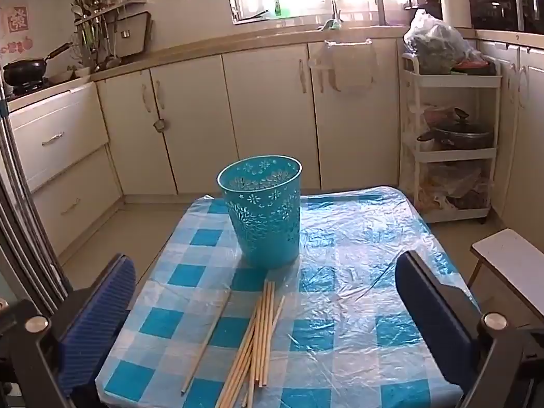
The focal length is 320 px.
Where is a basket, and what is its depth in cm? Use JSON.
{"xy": [275, 223], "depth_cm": 48.4}
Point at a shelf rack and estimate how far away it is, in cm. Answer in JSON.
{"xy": [416, 81], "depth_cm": 98.8}
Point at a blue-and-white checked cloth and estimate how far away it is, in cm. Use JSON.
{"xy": [356, 392], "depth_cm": 28.5}
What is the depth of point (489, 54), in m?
0.966
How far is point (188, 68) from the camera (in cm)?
137.5
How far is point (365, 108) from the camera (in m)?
1.299
